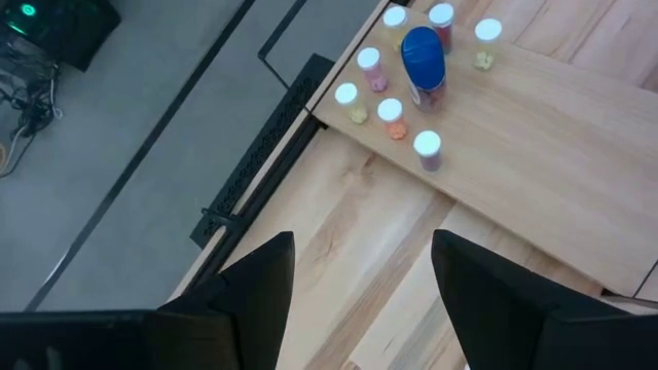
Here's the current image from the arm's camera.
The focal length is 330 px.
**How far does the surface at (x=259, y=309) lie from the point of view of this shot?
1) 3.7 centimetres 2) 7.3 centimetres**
2

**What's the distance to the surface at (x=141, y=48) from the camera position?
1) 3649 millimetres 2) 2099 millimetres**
2

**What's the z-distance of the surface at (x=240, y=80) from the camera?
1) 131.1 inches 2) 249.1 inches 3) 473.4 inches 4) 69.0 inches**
4

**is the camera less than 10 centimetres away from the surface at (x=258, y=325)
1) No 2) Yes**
2

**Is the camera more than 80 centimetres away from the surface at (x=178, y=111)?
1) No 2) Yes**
2

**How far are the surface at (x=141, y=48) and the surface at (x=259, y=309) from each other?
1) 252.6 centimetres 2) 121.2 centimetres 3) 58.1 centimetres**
1

